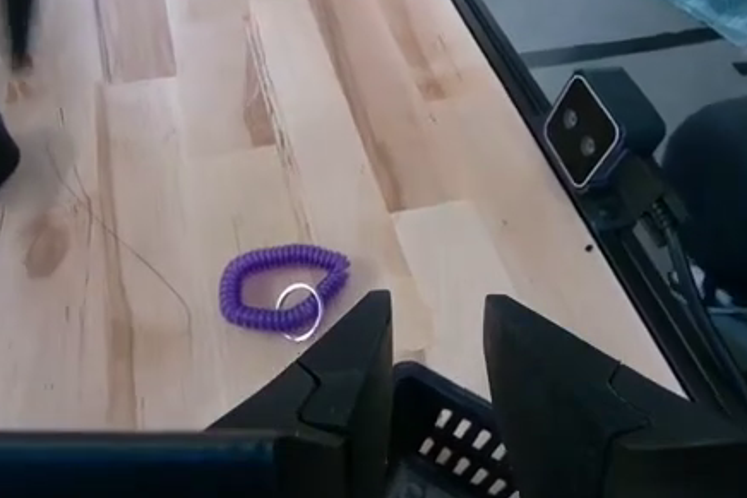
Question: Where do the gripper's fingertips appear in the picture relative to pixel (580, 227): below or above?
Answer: below

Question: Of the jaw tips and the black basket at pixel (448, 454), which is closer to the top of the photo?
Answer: the jaw tips

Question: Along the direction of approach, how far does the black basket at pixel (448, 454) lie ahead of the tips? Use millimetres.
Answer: 56 millimetres

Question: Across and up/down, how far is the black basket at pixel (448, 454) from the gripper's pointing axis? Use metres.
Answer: right by 0.01 metres; down by 0.08 metres

